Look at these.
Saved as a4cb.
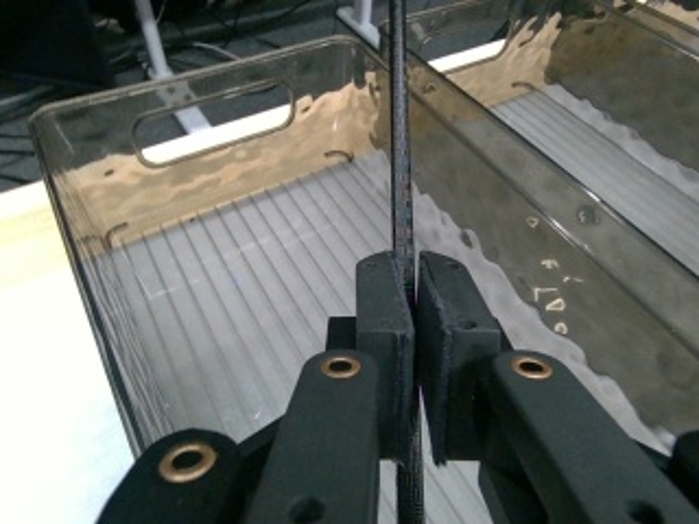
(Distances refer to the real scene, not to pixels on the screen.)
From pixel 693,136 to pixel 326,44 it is 23.5 cm.
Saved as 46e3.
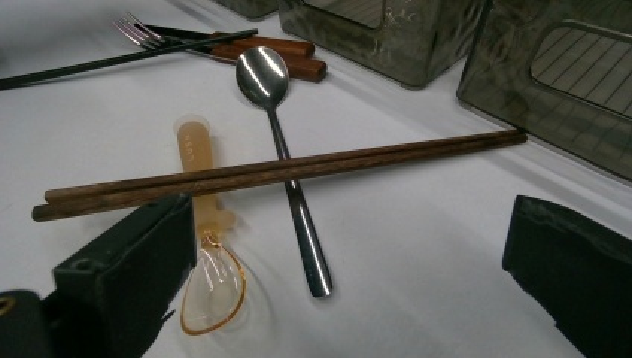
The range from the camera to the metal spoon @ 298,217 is 15.9 cm.
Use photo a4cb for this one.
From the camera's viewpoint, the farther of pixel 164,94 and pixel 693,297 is pixel 164,94.
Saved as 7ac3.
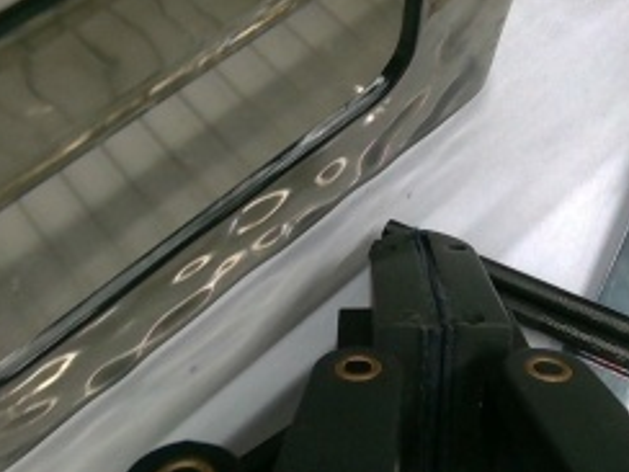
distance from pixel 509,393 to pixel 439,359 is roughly 1.1 cm
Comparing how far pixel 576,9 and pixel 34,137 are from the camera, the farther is pixel 576,9.
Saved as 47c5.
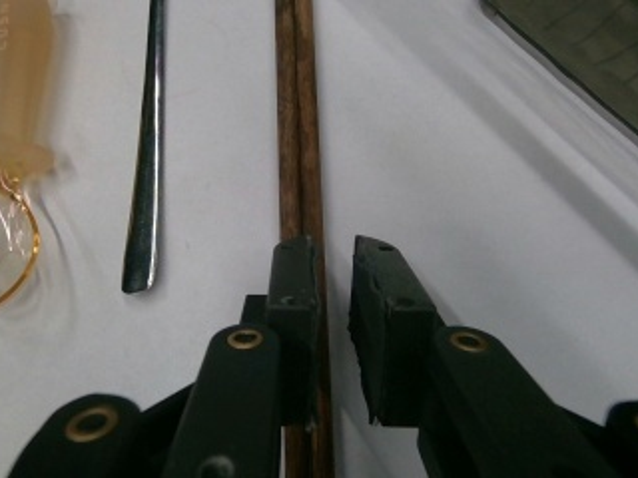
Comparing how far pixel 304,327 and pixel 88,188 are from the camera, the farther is pixel 88,188.
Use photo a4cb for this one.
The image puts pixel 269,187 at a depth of 28.4 cm.
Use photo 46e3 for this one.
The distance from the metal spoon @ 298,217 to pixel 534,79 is 13.8 cm.
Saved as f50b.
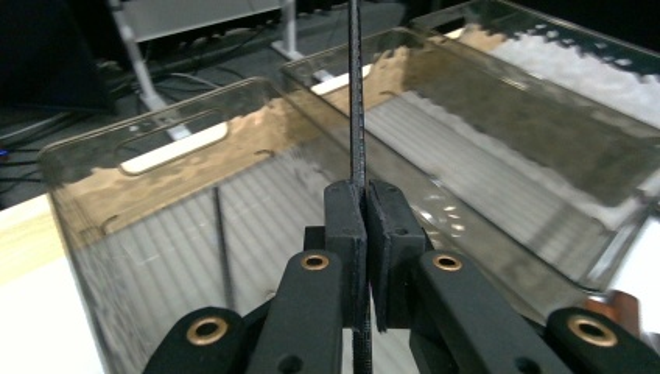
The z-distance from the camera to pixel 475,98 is 33.2 cm.
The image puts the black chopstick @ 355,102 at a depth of 12.1 cm.
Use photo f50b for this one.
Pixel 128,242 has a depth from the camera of 24.9 cm.
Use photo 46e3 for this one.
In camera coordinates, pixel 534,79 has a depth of 16.4 cm.
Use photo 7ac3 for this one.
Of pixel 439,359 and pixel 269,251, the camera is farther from pixel 269,251.
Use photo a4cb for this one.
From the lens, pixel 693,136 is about 28.9 cm away.
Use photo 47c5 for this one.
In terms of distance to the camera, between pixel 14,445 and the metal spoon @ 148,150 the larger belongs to the metal spoon @ 148,150.
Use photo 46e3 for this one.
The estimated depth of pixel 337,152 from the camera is 16.8 cm.
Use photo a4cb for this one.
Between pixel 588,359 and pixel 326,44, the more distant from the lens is pixel 326,44.
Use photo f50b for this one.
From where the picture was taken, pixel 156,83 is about 165.7 cm away.
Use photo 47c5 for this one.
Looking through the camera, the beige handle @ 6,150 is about 12.7 cm away.
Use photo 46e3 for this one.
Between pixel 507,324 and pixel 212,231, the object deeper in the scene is pixel 212,231.
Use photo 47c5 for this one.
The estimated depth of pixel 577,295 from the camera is 11.8 cm.
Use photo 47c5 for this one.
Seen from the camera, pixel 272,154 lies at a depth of 13.6 cm.
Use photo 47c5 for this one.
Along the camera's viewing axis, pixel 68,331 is 11.6 cm out.
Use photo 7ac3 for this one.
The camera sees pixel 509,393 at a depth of 6.5 cm.
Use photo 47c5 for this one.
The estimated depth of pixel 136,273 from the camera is 11.9 cm.
